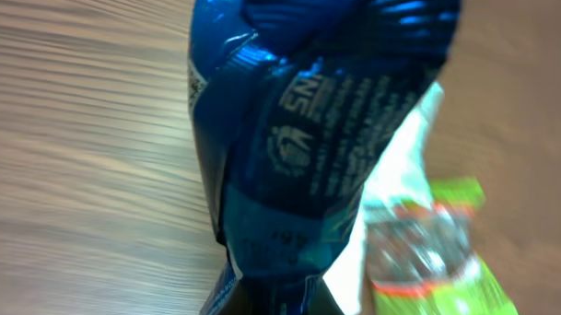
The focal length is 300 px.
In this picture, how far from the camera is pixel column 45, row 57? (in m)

0.253 metres

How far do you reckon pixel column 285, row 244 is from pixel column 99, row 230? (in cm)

26.7 centimetres

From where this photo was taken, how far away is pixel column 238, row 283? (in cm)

7.0 centimetres

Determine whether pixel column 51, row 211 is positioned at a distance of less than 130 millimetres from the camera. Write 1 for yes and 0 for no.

0

